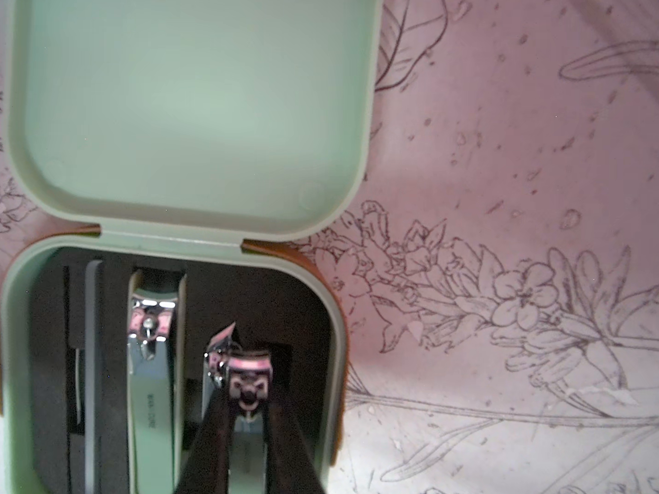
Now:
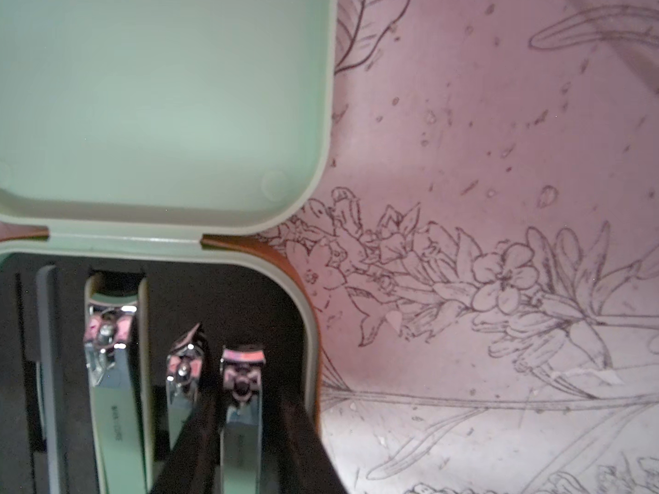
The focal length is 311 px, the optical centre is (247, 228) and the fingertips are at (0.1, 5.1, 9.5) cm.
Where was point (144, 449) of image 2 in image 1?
[174, 437]
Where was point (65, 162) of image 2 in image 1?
[115, 164]
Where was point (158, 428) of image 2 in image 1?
[187, 419]
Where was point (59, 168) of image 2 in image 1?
[109, 170]
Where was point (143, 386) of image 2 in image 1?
[177, 378]
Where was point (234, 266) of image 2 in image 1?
[271, 270]
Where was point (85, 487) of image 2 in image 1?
[115, 470]
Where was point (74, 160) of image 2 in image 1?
[123, 163]
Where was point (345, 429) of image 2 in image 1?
[362, 432]
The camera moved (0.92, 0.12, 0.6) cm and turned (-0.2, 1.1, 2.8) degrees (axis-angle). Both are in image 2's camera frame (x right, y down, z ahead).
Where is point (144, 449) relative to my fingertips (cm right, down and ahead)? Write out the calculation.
In image 1: (174, 437)
Lens distortion: small
Without the rotation = (174, 437) rotated by (0.2, -1.1, -2.8) degrees = (178, 440)
Disparity in x = 178 − 144 = 34 px
Pixels from centre = 178 − 247 = -69 px
Depth = (focal length × move right − pixels from centre × move ahead) / disparity = (311 × 0.92 − (-69) × 0.6) / 34 = (286.12 − (-41.4)) / 34 = 327.52 / 34 = 9.6 cm
Right of the camera ≈ -3.2 cm
Down from the camera ≈ 6.4 cm
From the fingertips = (right, down, depth) − fingertips = (-3.2, 6.4, 9.6) − (0.1, 5.1, 9.5) = (-3.3, 1.3, 0.1) cm
Between the fingers? maybe
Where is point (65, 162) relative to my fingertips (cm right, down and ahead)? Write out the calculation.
In image 1: (115, 164)
Lens distortion: small
Without the rotation = (115, 164) rotated by (0.2, -1.1, -2.8) degrees = (105, 169)
Disparity in x = 105 − 65 = 40 px
Pixels from centre = 105 − 247 = -142 px
Depth = (focal length × move right − pixels from centre × move ahead) / disparity = (311 × 0.92 − (-142) × 0.6) / 40 = (286.12 − (-85.2)) / 40 = 371.32 / 40 = 9.3 cm
Right of the camera ≈ -5.4 cm
Down from the camera ≈ -1.8 cm
From the fingertips = (right, down, depth) − fingertips = (-5.4, -1.8, 9.3) − (0.1, 5.1, 9.5) = (-5.5, -6.9, -0.2) cm
Between the fingers? no
